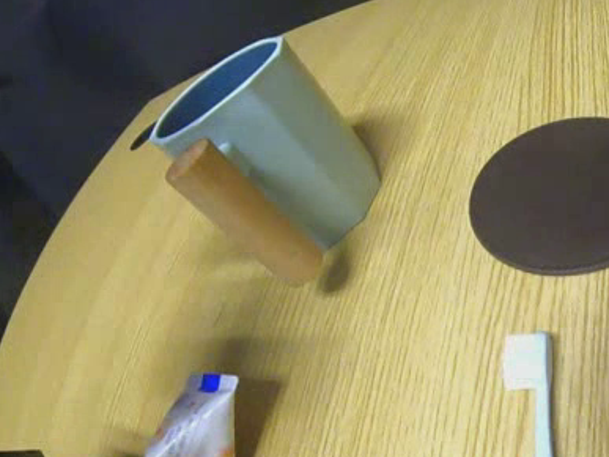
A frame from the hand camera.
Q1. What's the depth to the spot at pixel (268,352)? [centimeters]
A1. 22.7 cm

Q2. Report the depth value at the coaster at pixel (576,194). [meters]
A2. 0.176 m

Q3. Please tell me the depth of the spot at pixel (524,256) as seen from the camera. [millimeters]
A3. 172 mm

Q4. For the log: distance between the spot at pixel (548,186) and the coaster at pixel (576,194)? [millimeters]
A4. 14 mm

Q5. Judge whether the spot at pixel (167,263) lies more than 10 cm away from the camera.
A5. Yes

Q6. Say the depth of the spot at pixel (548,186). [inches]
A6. 7.3 in

